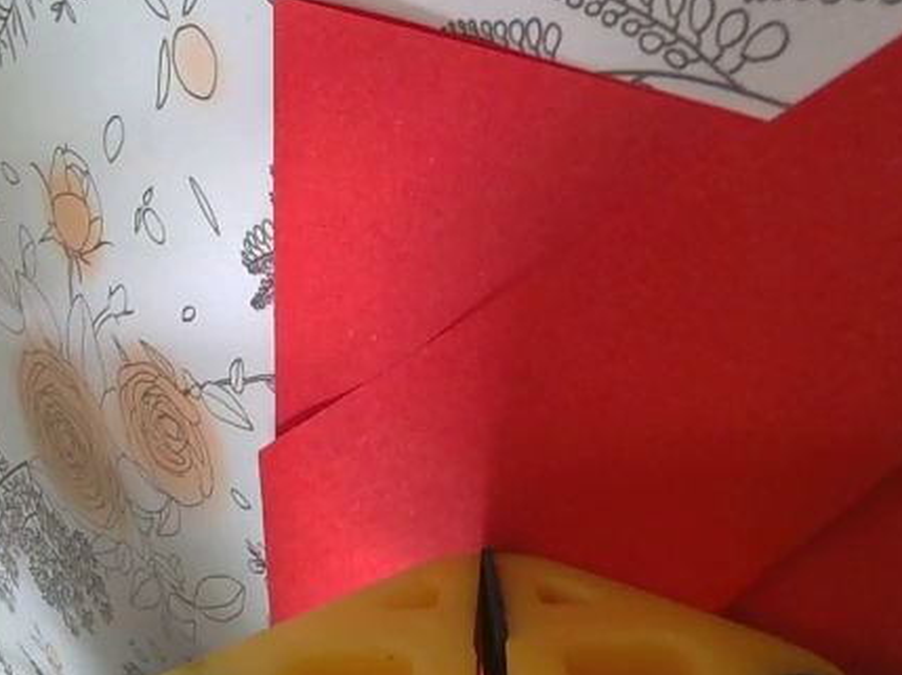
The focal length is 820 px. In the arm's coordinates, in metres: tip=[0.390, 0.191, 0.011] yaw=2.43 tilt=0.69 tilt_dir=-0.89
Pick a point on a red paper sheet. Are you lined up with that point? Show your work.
Red paper sheet: pixel (713, 371)
Where the gripper would land, going straight down: (493, 587)
Gap right in the image ≈ 0.025 m
Gap up in the image ≈ 0.034 m
Image right, in the arm's axes = (cos(yaw), sin(yaw)) = (cos(2.43), sin(2.43)) = (-0.757, 0.653)
Image up, in the arm's axes = (-sin(yaw), cos(yaw)) = (-0.653, -0.757)
Move = gap right × image right + gap up × image up = 0.025 × (-0.757, 0.653) + 0.034 × (-0.653, -0.757) = (-0.041, -0.009) m
Goal = tip + move = (0.390, 0.191) + (-0.041, -0.009) = (0.349, 0.182) m
Length of the move = √((-0.041)² + (-0.009)²) = 0.042 m
Lined up (within 0.02 m)? 0.042 ≥ 0.02, so no
